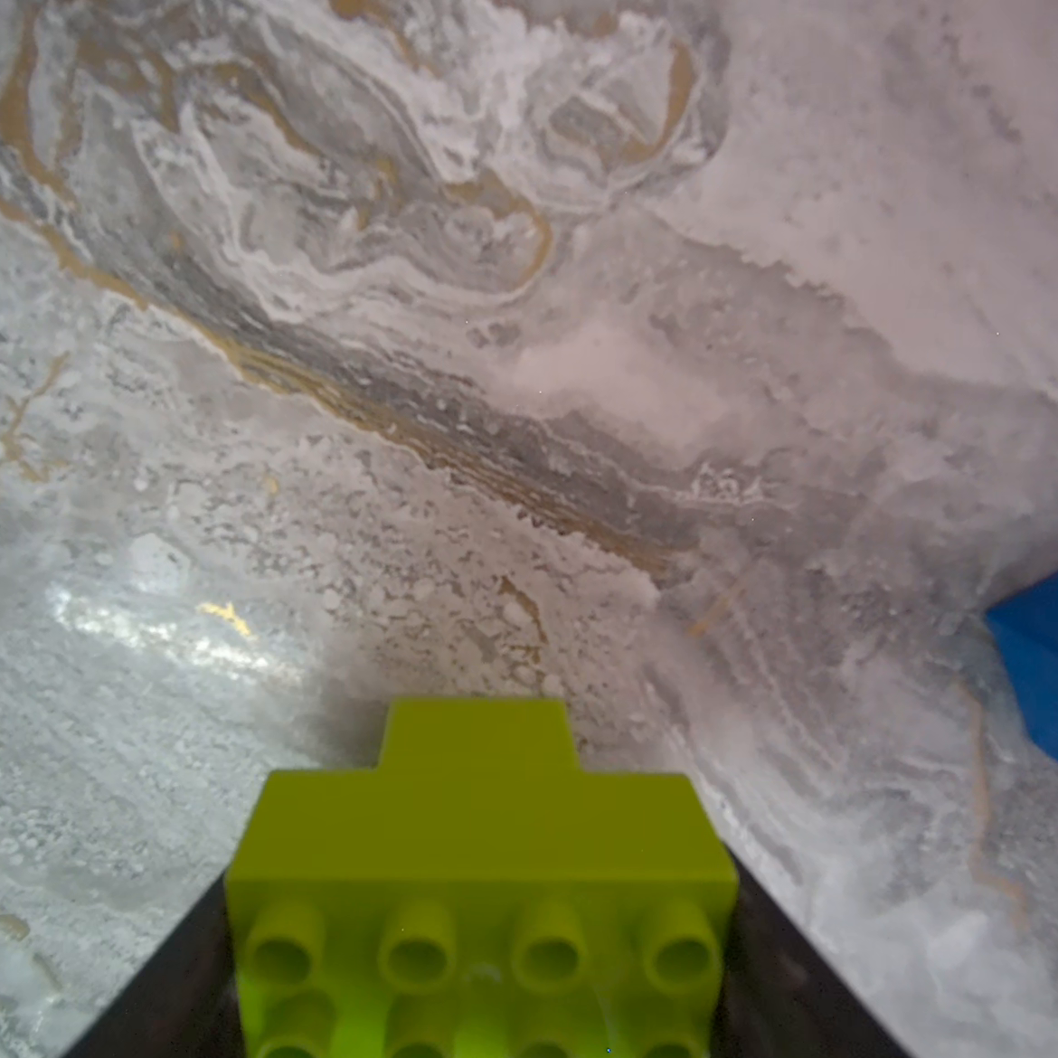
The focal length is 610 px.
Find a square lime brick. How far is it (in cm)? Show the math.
Pixel: (480, 902)
Edges: (227, 893), (736, 889)
Apparent size = sqrt((736 - 227)^2 + (893 - 889)^2) = 509 px
Real size: about 6.0 cm
Depth = focal length * real size / apparent size = 610 * 6.0 / 509 = 7.2 cm
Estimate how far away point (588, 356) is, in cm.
9.6
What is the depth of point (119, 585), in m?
0.105
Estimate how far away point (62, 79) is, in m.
0.084
